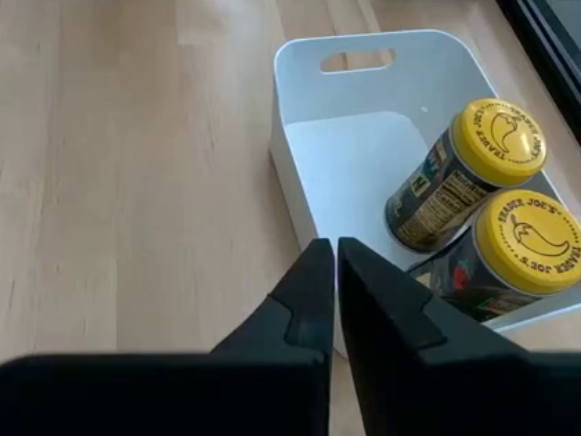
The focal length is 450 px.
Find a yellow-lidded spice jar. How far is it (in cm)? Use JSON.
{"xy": [484, 158], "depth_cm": 21.8}
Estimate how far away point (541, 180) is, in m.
0.26
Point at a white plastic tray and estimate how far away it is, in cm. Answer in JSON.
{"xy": [361, 119], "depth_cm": 35.7}
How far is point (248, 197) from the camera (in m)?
0.31
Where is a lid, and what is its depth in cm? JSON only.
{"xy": [530, 237], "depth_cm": 19.8}
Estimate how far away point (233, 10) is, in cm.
40.7
